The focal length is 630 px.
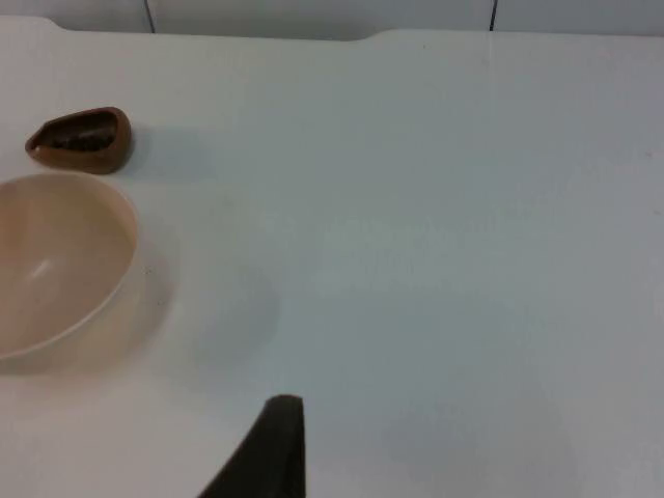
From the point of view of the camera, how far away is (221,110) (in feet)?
2.099

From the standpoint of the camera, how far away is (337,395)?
42.8cm

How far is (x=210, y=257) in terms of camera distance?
51.2 cm

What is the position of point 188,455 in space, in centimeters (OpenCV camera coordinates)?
(-9.1, 12.0, 40.4)

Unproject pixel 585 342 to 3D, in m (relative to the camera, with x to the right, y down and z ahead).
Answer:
(0.179, 0.054, 0.449)

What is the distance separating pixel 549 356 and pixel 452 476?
115 mm

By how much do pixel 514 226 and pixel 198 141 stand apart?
0.304 metres

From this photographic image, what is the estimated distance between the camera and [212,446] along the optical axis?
40.8cm

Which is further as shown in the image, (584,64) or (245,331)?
(584,64)

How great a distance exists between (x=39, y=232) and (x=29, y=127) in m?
0.196

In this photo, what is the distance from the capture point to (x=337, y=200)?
55.0 cm

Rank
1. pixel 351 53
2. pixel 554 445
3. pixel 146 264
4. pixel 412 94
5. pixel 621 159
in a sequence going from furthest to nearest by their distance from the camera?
pixel 351 53 → pixel 412 94 → pixel 621 159 → pixel 146 264 → pixel 554 445

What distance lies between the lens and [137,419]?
0.422 m

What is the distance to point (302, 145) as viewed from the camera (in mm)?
601

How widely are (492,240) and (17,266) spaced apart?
374 millimetres

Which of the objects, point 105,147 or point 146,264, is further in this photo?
point 105,147

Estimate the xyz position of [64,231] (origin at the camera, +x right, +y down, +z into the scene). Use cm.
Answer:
(-20.5, -2.7, 49.3)

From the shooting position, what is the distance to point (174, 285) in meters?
0.494

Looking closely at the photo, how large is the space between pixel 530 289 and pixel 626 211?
0.411 feet

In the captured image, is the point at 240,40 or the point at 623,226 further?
the point at 240,40

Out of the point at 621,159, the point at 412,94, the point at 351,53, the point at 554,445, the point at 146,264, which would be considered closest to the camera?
the point at 554,445

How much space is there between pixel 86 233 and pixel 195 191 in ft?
0.352

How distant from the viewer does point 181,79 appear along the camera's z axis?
26.65 inches
